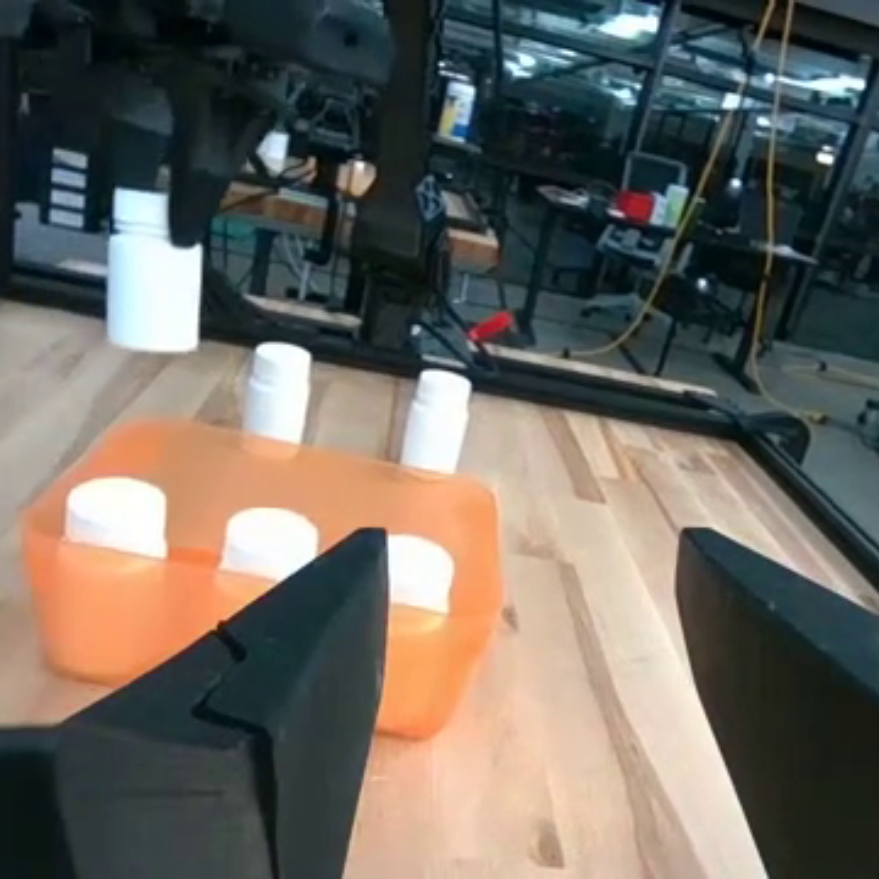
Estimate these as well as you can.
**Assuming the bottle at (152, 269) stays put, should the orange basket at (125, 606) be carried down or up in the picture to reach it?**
Up.

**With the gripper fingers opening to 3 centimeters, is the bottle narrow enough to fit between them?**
No.

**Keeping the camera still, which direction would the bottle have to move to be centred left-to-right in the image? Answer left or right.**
Right.

